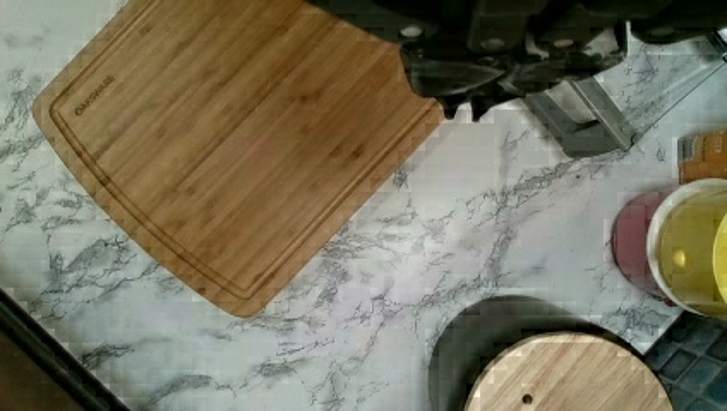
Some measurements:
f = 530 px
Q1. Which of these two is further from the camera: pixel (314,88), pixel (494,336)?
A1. pixel (314,88)

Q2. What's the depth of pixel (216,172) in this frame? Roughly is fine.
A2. 50cm

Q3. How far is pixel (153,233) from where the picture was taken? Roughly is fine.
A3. 50cm

